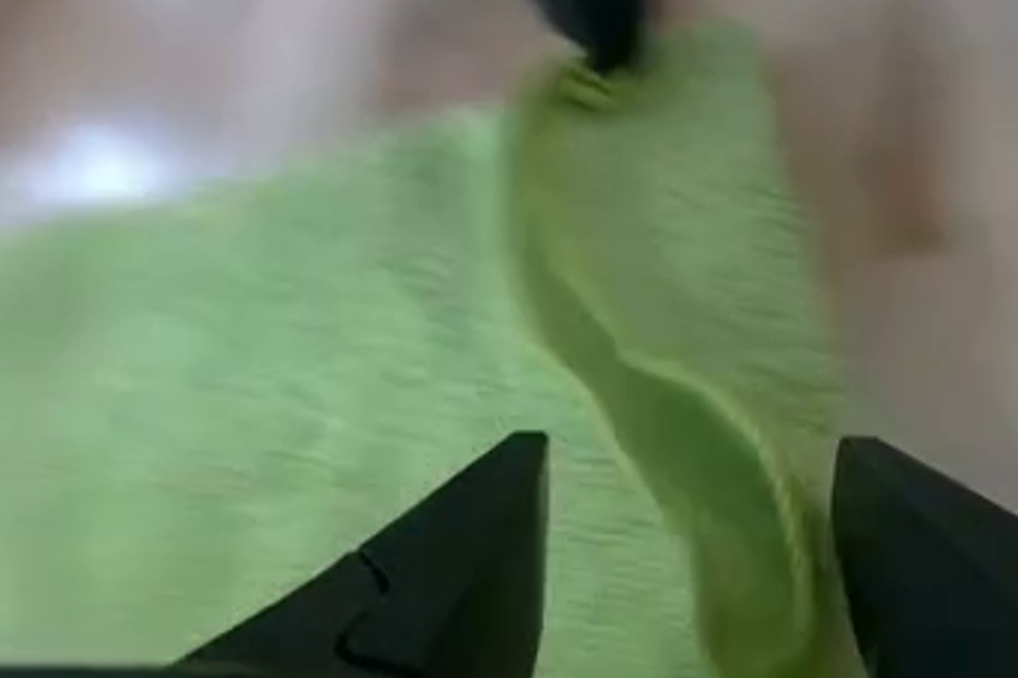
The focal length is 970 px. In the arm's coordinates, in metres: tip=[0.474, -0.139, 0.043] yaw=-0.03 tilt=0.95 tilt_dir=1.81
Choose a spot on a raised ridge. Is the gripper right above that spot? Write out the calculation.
Raised ridge: at (703, 515)
Going straight down, the gripper lands at: (794, 588)
Error right in the picture ~ -0.014 m
Error up in the picture ~ 0.014 m
Picture right, in the arm's axes = (cos(yaw), sin(yaw)) = (cos(-0.03), sin(-0.03)) = (1.000, -0.030)
Picture up, in the arm's axes = (-sin(yaw), cos(yaw)) = (0.030, 1.000)
Move = error right * picture right + error up * picture up = -0.014 * (1.000, -0.030) + 0.014 * (0.030, 1.000) = (-0.014, 0.014) m
New position = tip + move = (0.474, -0.139) + (-0.014, 0.014) = (0.460, -0.125) m
Distance to move = sqrt((-0.014)**2 + 0.014**2) = 0.01980 m
Lined up (within 0.02 m)? 0.01980 < 0.02, so yes
